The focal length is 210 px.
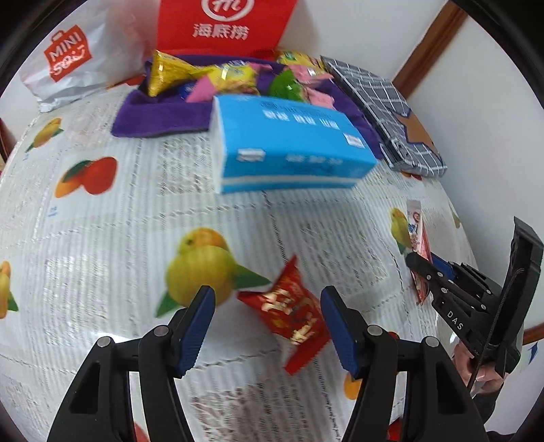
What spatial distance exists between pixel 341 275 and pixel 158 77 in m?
0.32

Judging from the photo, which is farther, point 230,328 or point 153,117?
point 153,117

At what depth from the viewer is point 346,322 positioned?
0.260 feet

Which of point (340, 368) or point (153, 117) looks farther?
point (153, 117)

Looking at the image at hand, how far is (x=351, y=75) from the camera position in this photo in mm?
358

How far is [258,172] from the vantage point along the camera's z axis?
0.16m

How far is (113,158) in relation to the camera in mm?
163

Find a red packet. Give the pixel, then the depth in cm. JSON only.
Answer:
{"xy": [292, 315], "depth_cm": 12.3}

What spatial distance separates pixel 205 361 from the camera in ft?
0.39

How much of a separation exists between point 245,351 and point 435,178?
0.51 m

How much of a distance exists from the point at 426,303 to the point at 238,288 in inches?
8.93

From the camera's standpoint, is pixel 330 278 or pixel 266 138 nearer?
pixel 266 138

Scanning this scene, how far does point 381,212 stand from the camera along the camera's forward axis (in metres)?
0.23

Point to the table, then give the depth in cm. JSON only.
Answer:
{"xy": [119, 238], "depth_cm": 13.6}

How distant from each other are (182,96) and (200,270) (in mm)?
228

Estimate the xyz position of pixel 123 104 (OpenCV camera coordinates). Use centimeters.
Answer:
(-16.0, -14.6, 15.4)

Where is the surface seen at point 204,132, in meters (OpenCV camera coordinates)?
(-0.071, -0.116, 0.206)

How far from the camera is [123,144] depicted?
6.80 inches

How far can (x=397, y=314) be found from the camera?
17.4 centimetres
